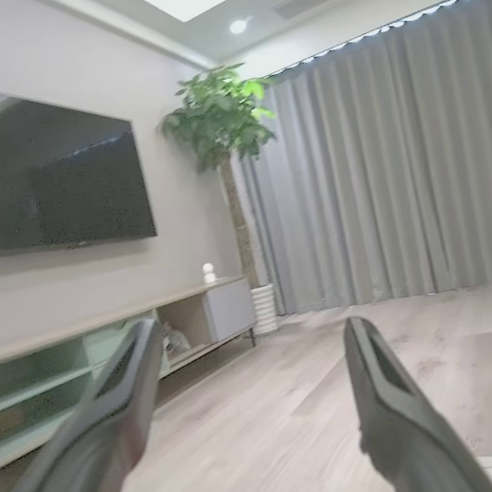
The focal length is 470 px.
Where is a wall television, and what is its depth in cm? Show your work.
Location: (40, 176)
Edge pixels: (29, 99), (47, 250)
Span in the image = √((47 − 29)² + (250 − 99)²) = 152 px
Actual span ≈ 74.0 cm
Distance from the camera = focal length × actual span / span in the image = 470 × 74.0 / 152 = 228.8 cm
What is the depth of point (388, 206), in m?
3.626
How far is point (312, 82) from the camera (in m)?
3.747
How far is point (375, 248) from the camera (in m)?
3.719
